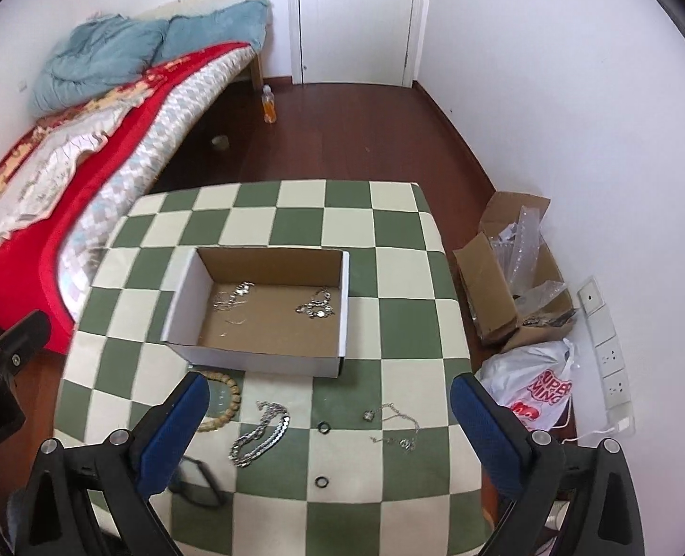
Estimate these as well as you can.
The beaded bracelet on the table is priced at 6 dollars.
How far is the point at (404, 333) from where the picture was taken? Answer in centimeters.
About 33.9 centimeters

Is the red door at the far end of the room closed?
The door at the far end of the room is white, not red, and it appears to be closed.

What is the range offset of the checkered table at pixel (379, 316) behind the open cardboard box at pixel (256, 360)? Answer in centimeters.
About 8.3 centimeters

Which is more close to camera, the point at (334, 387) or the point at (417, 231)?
The point at (334, 387)

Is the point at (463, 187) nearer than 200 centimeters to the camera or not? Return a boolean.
True

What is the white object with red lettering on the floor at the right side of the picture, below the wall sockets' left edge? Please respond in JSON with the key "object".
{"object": "plastic bag"}

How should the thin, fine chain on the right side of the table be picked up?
Gently, avoiding tangles or snapping.

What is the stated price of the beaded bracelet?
6 dollars

